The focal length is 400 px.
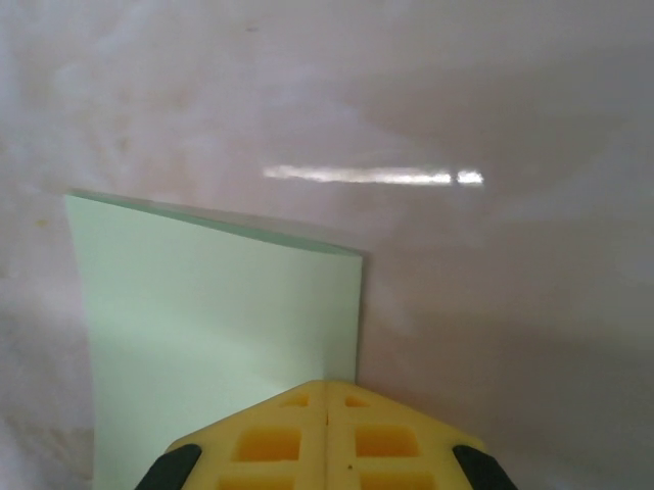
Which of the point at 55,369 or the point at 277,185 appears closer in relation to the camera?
the point at 277,185

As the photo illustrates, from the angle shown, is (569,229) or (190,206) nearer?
(569,229)

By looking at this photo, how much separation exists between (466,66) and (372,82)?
1.6 centimetres

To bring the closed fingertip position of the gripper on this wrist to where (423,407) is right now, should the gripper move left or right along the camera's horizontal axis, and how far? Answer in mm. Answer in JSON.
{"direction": "right", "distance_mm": 20}

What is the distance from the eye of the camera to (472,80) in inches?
2.57

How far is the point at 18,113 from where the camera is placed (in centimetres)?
11.8

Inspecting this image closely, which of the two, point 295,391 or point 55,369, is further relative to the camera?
point 55,369

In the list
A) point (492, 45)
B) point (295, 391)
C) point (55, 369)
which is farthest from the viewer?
point (55, 369)

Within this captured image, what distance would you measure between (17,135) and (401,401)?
0.439 feet

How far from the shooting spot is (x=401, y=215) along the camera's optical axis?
2.99 inches

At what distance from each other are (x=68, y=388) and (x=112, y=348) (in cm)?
3.9

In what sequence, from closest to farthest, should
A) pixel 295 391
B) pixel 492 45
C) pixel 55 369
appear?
pixel 492 45 < pixel 295 391 < pixel 55 369

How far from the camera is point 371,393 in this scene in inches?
3.24

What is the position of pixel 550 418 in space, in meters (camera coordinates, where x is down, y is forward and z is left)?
(0.031, 0.073, -0.041)

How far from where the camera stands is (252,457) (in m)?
0.07

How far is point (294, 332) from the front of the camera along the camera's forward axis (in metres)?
0.09

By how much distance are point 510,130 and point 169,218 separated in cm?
7.9

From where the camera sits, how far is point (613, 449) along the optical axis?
70 mm

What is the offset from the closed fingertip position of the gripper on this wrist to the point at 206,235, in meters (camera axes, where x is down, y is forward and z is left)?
(-0.039, 0.002, 0.029)

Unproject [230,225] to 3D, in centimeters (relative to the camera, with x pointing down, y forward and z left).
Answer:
(-0.6, 9.4, 2.3)

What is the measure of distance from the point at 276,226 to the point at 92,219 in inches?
2.44

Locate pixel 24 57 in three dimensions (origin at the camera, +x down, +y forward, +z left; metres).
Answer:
(-0.053, 0.111, 0.084)

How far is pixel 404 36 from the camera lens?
6.8 centimetres

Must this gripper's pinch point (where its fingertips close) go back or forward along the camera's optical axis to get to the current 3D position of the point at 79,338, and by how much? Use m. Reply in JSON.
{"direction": "forward", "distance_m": 0.041}

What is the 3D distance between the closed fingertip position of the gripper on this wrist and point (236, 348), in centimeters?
2.6

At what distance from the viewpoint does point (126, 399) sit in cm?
12.9
